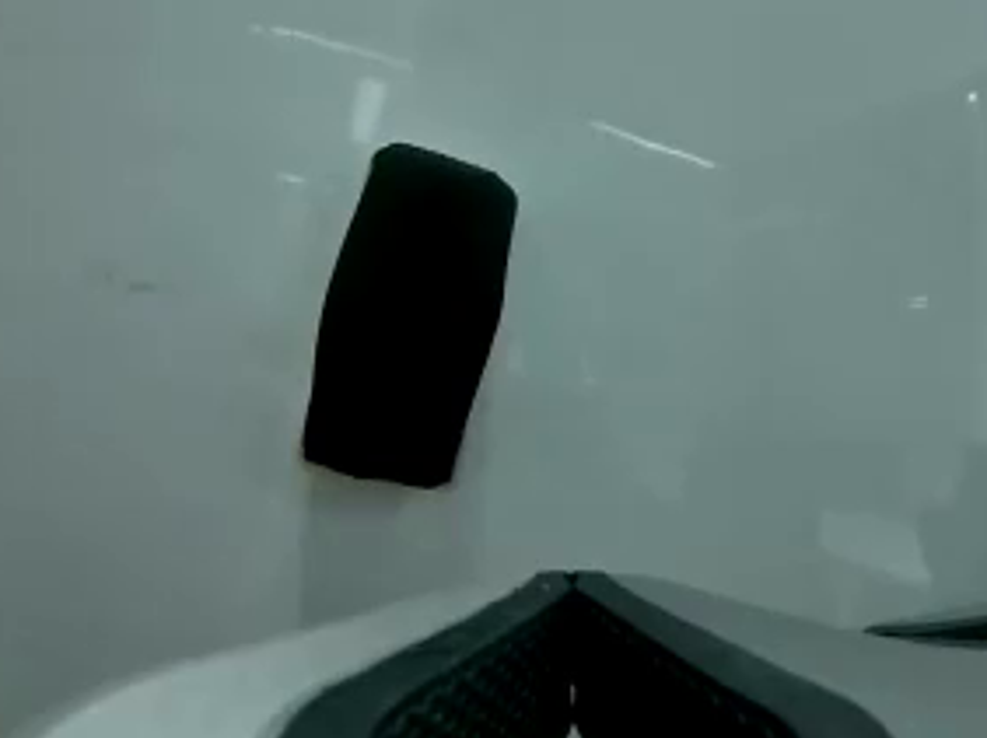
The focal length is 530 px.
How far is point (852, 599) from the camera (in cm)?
27.4
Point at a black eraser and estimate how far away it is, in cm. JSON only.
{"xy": [411, 306], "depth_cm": 17.5}
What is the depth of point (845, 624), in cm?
27.1
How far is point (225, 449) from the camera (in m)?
0.157
